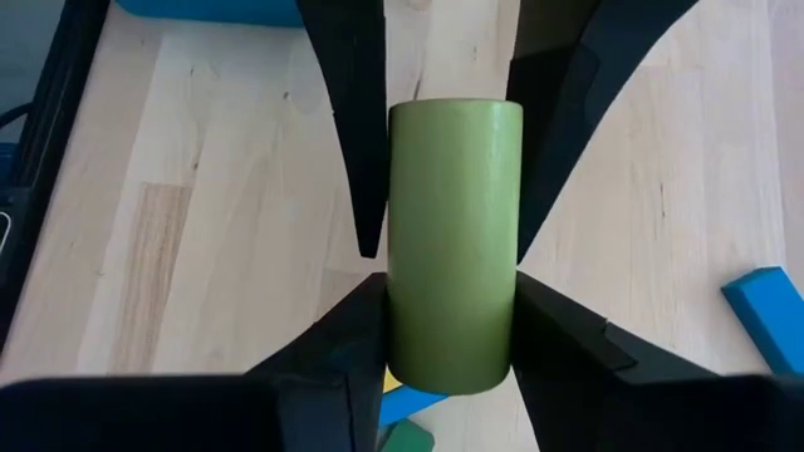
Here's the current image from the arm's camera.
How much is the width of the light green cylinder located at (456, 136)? Just about 1.1 inches.
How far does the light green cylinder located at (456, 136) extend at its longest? 2.4 inches, roughly.
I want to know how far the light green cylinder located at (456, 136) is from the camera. That's 3.1 inches.
